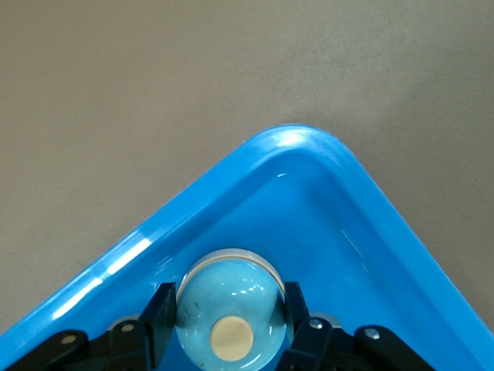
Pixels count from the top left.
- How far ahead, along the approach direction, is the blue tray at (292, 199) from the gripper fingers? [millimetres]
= 21
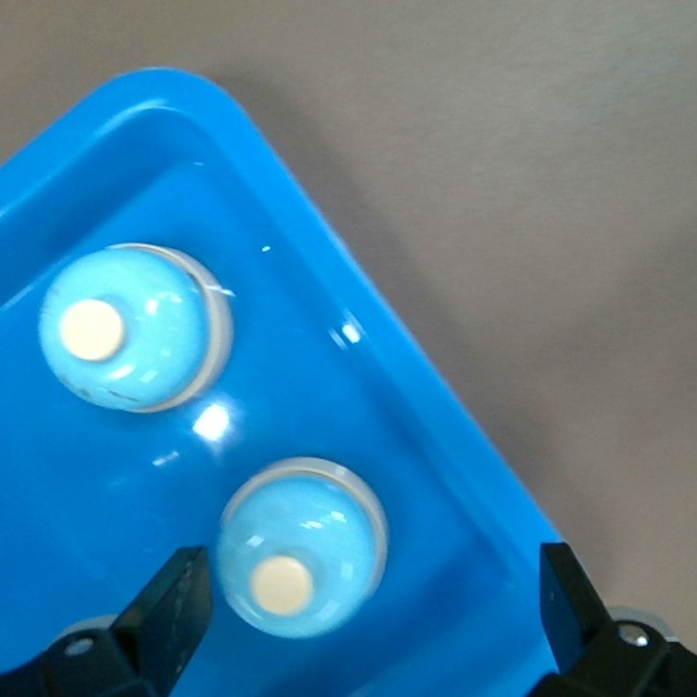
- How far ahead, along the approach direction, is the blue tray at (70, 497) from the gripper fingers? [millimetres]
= 68
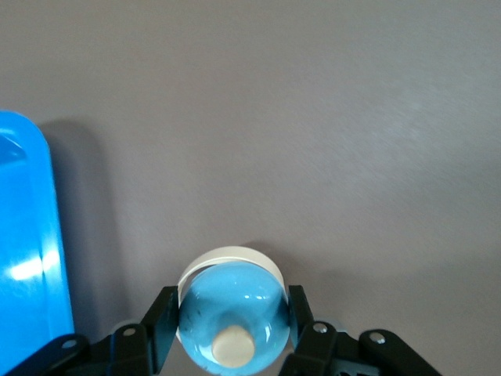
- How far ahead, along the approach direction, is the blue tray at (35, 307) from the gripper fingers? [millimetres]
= 35
